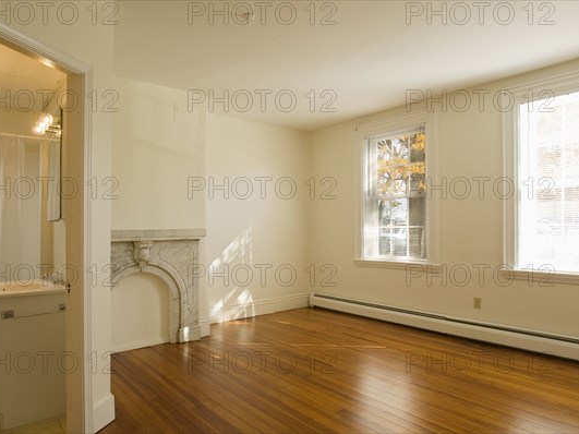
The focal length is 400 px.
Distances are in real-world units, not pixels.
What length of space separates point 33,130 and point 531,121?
498 centimetres

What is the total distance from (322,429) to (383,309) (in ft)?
9.29

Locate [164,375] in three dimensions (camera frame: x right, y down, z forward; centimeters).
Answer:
(-103, 130, 328)

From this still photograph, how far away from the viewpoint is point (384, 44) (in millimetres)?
3291

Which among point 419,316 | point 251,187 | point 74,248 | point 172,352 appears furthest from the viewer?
point 251,187

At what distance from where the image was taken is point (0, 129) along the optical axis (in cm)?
419

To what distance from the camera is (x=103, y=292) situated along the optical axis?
2479 millimetres

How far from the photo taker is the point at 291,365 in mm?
3490

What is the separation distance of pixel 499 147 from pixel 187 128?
3.31 m

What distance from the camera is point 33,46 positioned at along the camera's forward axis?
2058mm

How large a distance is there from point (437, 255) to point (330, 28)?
2.79 m

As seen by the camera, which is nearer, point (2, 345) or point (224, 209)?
point (2, 345)

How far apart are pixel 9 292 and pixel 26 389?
0.69m

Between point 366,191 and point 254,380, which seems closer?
point 254,380

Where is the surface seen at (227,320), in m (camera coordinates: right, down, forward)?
(-0.80, 1.33, 5.14)

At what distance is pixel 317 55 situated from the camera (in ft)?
11.5

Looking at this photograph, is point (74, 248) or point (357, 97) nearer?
point (74, 248)

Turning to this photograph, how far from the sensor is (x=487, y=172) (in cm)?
413

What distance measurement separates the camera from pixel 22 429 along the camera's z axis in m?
2.72

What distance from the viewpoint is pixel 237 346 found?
13.4 ft

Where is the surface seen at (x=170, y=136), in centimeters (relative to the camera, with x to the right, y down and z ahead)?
(-128, -86, 431)

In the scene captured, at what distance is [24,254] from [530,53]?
197 inches

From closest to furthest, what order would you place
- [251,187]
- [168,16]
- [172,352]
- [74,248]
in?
1. [74,248]
2. [168,16]
3. [172,352]
4. [251,187]
